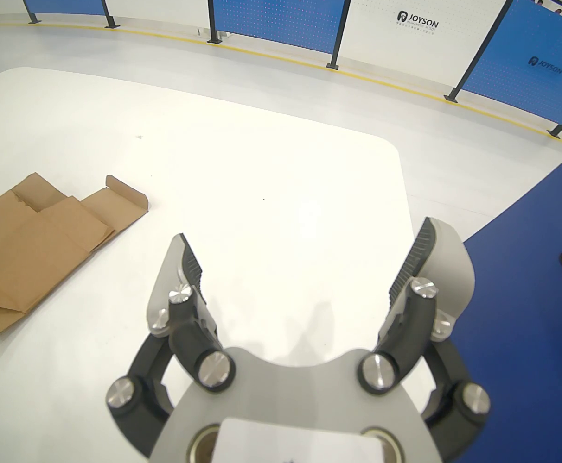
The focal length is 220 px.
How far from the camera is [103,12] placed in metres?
2.594

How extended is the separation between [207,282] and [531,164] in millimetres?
2988

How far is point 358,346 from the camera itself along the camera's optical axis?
226mm

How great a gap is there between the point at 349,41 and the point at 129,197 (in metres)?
3.096

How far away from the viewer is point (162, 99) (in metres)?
0.452

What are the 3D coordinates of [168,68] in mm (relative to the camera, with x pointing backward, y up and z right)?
(-2134, 1652, -1139)

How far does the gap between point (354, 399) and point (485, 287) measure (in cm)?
38.7

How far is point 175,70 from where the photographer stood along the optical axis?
2.122m

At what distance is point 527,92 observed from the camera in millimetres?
2047

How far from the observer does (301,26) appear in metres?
2.303

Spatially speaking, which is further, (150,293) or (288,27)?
(288,27)

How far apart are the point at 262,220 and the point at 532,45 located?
3469mm

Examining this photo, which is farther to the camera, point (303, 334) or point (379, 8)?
point (379, 8)

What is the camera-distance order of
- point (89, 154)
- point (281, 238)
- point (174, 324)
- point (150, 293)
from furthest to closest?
point (89, 154) → point (281, 238) → point (150, 293) → point (174, 324)

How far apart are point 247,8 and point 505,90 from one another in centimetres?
309.8

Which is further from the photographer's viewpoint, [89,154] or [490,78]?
[490,78]

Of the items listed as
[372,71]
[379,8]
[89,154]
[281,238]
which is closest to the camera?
[281,238]

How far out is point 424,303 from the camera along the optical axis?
7.3cm

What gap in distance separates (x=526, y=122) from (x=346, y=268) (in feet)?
12.374

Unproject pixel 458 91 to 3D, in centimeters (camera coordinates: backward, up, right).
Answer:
(-230.4, 164.8, 209.3)

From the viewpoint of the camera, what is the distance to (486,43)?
1894 mm

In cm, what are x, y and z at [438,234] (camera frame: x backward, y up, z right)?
(-8.5, -0.1, 6.4)

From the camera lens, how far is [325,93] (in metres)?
2.134
